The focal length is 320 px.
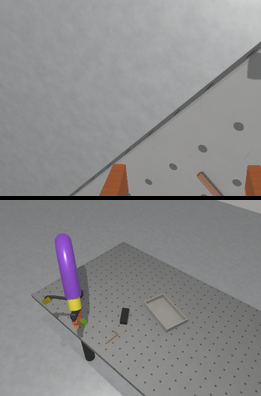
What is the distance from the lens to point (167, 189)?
0.372 meters

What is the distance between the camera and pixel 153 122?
1.518m

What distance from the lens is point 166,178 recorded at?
14.30 inches

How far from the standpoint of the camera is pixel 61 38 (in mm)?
1544

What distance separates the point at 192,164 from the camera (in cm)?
33.0

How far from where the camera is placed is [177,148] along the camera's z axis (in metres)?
0.330

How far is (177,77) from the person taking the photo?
131.5 centimetres

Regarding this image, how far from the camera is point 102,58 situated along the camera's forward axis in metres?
1.479

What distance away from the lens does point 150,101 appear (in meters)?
1.460

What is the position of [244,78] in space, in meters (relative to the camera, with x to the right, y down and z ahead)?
(0.092, -0.015, 0.249)
